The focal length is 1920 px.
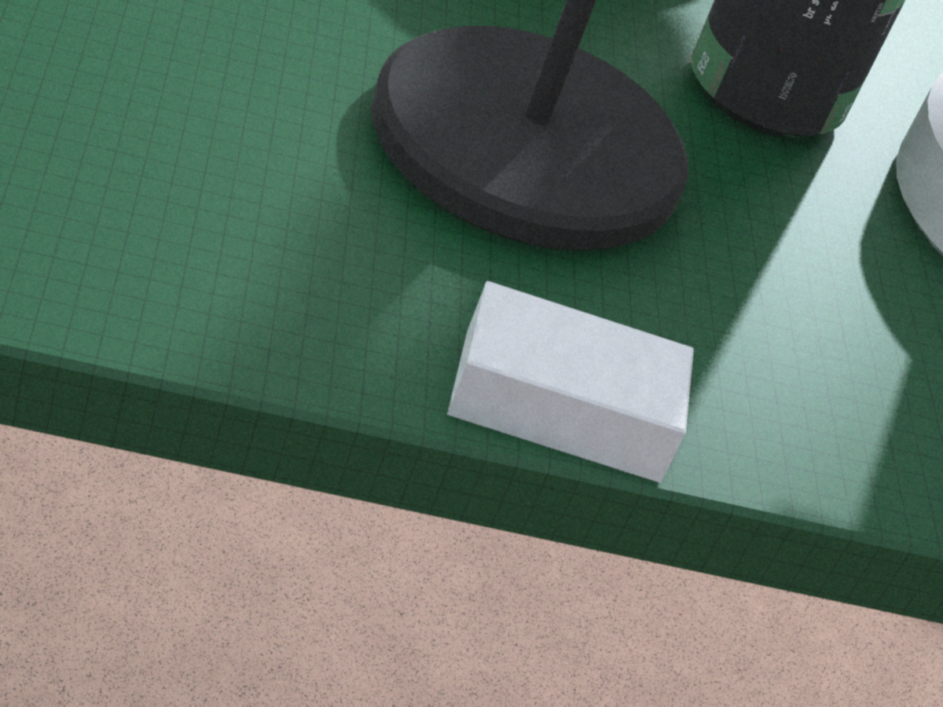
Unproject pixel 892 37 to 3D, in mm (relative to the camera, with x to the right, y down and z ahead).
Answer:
(172, -129, 784)

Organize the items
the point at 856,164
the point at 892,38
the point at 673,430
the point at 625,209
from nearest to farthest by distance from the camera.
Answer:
the point at 673,430, the point at 625,209, the point at 856,164, the point at 892,38

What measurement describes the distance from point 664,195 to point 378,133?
3.77 inches

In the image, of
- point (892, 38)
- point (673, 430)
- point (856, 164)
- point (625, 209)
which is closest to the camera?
point (673, 430)

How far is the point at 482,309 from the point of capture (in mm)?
547

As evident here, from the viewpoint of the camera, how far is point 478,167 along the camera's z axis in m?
0.611

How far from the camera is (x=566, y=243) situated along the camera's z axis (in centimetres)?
61.0

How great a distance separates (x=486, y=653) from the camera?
1740 mm

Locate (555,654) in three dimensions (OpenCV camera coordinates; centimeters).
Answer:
(7.7, 27.6, 176.2)

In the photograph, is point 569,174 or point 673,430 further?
point 569,174

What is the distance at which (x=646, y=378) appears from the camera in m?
0.546

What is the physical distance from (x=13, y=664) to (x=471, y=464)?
1.137 meters

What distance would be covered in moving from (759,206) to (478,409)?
17.3cm

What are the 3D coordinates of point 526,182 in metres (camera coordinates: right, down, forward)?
(0.018, -0.054, 0.613)

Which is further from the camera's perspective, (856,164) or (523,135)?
(856,164)

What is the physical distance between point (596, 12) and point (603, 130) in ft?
0.330

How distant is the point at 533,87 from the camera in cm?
65.5

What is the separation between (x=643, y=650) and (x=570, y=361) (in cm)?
129.2

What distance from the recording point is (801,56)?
673 millimetres

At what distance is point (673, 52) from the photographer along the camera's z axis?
726 millimetres

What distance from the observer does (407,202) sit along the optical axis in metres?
0.611

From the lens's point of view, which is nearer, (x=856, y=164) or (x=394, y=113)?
(x=394, y=113)

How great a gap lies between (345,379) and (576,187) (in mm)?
120
